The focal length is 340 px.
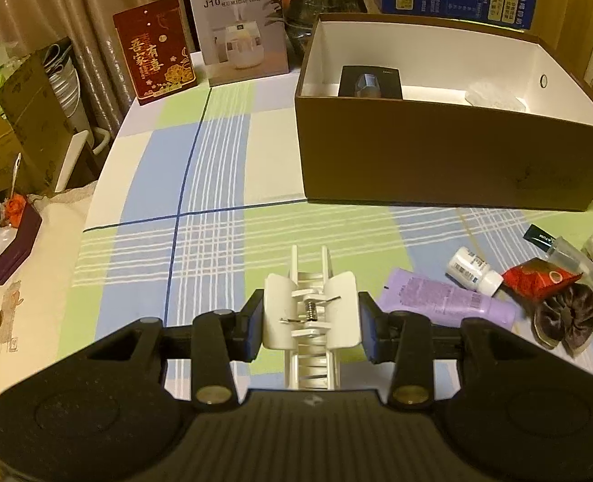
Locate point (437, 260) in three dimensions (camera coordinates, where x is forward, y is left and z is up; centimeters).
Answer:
(28.6, -12.7, -1.9)

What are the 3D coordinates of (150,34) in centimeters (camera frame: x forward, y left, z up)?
(40.1, 22.3, 30.1)

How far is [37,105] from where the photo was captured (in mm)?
838

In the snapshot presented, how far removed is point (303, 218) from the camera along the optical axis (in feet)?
1.09

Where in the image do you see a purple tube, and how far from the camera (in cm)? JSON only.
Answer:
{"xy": [447, 302], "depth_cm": 23.8}

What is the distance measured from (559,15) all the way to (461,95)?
24.04 inches

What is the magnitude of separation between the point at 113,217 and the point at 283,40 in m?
0.36

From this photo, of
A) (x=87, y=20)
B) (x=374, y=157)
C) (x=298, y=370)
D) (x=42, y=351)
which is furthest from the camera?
(x=87, y=20)

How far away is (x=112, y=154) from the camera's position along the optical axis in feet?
1.39

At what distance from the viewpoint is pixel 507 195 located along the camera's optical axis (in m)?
0.30

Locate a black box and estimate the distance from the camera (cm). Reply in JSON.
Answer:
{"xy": [370, 82], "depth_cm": 38.5}

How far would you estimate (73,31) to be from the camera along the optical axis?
3.359 ft

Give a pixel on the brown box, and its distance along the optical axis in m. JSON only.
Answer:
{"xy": [447, 155], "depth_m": 0.268}

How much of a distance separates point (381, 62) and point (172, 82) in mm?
335

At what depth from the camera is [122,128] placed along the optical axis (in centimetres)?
46.1

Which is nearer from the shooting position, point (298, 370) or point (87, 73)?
point (298, 370)

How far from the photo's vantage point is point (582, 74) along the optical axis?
0.70 meters

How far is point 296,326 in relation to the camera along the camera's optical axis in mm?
139

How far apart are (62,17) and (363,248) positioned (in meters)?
1.61

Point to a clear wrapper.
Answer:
[494, 98]

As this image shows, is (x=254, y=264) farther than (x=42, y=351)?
No
